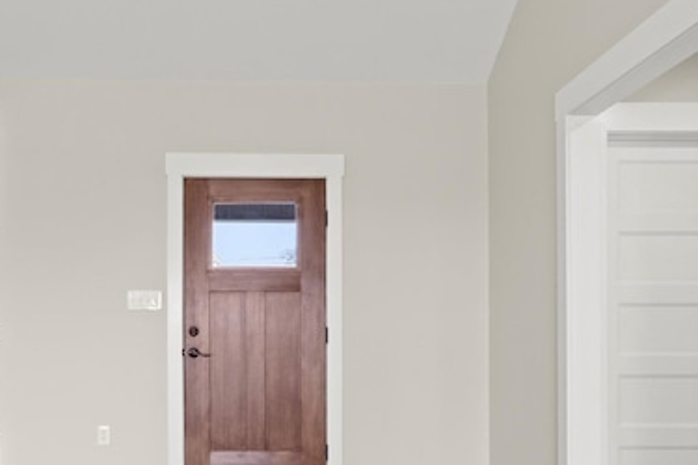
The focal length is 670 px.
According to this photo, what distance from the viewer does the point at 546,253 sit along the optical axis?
352 cm

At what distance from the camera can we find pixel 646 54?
2.62 metres

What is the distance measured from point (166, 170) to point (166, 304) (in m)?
0.84

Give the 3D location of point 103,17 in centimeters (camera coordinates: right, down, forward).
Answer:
(-141, -123, 379)

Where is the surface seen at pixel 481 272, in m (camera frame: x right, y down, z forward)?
(0.82, 0.26, 4.35)

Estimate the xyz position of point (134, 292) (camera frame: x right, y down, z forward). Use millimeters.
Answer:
(-1342, 377, 4047)

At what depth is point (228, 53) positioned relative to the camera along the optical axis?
13.4 feet

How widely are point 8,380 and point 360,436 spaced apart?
2223 millimetres

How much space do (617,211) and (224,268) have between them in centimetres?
224

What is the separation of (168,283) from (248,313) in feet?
1.76

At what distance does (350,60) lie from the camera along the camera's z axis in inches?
166

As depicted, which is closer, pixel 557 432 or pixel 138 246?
pixel 557 432

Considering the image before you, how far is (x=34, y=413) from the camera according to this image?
153 inches

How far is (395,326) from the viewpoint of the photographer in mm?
4246

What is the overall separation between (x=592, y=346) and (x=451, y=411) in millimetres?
1265

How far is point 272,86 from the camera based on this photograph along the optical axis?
14.1 feet

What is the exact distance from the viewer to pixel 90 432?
154 inches

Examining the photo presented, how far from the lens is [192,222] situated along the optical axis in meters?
4.17

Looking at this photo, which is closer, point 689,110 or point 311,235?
point 689,110

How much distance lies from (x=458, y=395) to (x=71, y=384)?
2.43 meters
